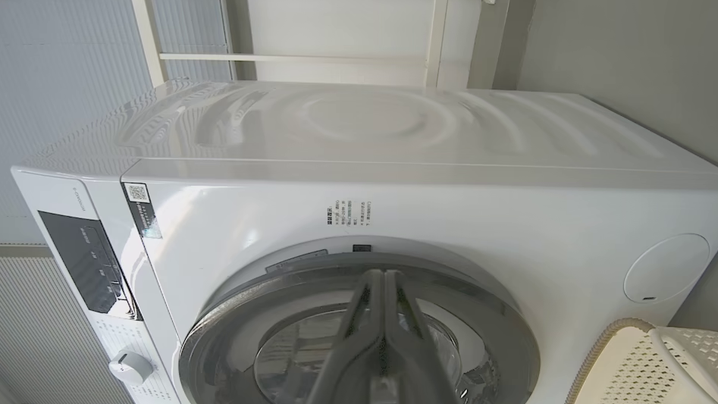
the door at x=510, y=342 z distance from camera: 0.399 m.
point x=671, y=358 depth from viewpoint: 0.327 m.
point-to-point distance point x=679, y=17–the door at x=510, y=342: 0.497 m.
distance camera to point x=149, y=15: 0.926 m.
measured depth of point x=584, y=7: 0.693 m.
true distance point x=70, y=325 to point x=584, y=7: 2.058 m.
